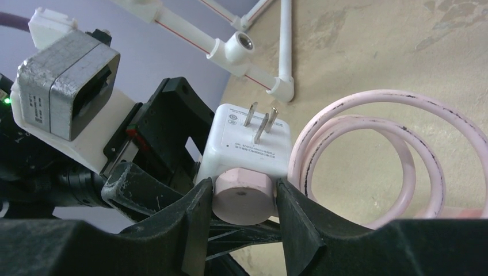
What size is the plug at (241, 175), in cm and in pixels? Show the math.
Physical size ≈ 7.5 cm
Opposite edges: (229, 222), (258, 113)
Size in the image = sqrt((258 - 229)^2 + (222 - 113)^2) = 113 px
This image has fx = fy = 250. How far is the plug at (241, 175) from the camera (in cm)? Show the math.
Depth = focal length * physical size / size in the image = 250 * 7.5 / 113 = 16.6 cm
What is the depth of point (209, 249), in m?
0.189
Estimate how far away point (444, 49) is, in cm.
27.3
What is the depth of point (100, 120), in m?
0.149
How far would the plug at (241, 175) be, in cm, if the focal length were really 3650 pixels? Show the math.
Depth = focal length * physical size / size in the image = 3650 * 7.5 / 113 = 242.3 cm
